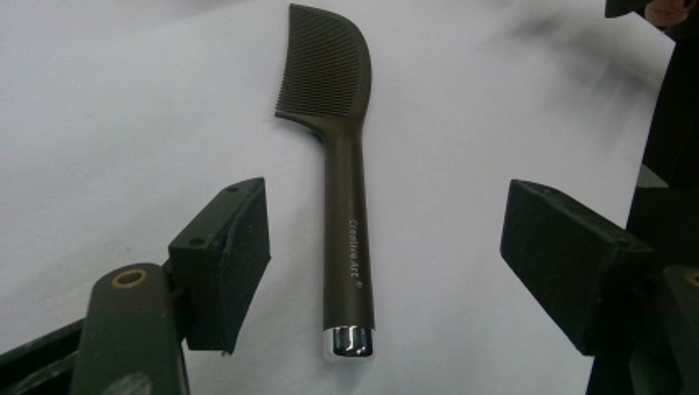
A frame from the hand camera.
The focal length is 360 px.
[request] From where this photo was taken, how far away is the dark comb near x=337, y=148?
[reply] 17.4 centimetres
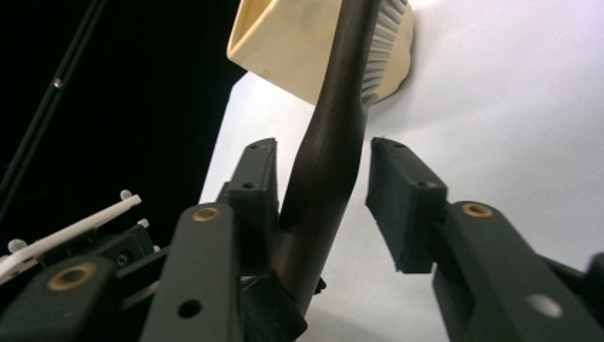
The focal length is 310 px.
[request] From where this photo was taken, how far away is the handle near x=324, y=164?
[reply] 8.9 centimetres
